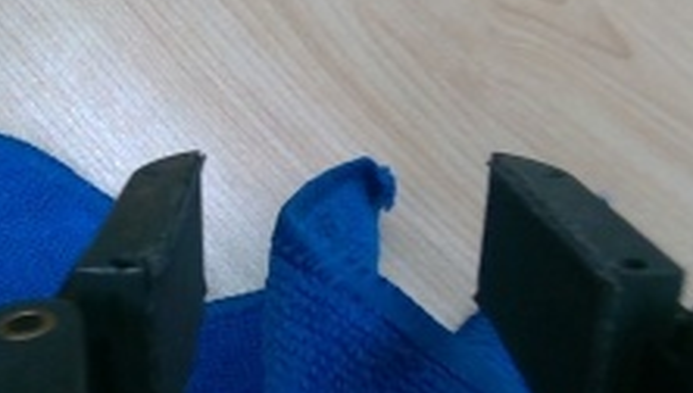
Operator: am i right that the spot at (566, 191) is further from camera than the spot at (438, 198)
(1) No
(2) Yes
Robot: (1)
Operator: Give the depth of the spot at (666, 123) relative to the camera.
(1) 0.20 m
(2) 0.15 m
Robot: (1)
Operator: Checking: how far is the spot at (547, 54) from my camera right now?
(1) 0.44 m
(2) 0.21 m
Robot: (2)
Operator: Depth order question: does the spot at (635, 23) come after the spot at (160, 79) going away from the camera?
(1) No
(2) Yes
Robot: (2)
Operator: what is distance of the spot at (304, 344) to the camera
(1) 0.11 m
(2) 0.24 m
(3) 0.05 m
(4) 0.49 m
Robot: (1)
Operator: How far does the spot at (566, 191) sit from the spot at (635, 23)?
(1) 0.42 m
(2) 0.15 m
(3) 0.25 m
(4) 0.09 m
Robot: (2)
